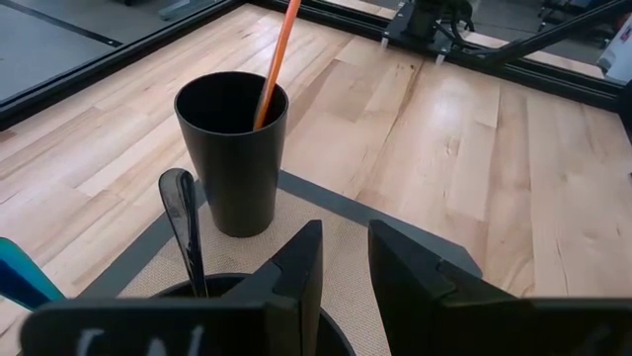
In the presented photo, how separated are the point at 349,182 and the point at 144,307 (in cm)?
33.6

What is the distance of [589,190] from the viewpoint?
409 millimetres

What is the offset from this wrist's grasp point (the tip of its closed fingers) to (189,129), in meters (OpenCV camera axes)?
(-0.092, -0.052, 0.093)

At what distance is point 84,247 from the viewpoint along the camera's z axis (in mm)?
275

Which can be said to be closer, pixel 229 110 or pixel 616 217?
pixel 229 110

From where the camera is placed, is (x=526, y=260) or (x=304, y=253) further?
(x=526, y=260)

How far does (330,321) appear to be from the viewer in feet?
0.60

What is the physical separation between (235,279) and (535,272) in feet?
0.96

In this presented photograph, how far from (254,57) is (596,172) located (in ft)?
1.77

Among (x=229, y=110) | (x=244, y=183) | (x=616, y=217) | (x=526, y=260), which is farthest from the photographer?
(x=616, y=217)

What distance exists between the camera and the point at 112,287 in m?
0.26

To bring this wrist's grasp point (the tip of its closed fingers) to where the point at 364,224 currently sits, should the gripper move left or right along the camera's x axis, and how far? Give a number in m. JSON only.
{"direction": "right", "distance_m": 0.037}

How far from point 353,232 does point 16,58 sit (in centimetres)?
274.2

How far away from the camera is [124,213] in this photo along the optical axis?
0.993ft

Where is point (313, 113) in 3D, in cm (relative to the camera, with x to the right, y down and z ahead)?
(-0.7, -9.4, 44.7)

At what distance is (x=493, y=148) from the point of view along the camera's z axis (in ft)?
1.46

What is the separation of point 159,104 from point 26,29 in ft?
9.31

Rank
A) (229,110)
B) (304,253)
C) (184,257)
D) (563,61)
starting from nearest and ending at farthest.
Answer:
1. (304,253)
2. (184,257)
3. (229,110)
4. (563,61)

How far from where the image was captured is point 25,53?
2.08 meters

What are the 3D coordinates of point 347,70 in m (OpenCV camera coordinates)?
(0.048, -0.187, 0.542)

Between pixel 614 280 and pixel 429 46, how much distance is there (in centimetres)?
45.5

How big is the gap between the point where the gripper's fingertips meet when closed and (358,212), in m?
0.23

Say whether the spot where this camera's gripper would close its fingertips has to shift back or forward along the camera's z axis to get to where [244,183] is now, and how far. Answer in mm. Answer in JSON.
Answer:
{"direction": "forward", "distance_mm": 130}

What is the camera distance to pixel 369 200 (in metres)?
0.35

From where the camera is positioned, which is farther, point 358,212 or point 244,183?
point 358,212

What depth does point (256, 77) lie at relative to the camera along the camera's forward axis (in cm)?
24.9

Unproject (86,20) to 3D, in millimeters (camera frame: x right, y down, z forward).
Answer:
(-1822, -1259, 2480)
